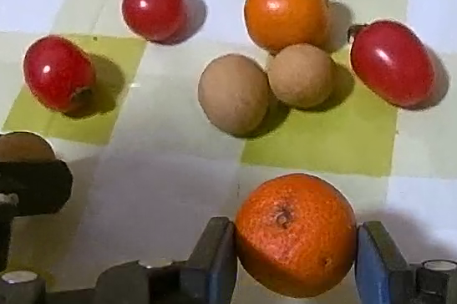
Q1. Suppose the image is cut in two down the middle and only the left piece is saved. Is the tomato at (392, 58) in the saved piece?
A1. no

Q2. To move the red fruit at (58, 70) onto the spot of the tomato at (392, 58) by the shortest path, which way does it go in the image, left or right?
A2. right

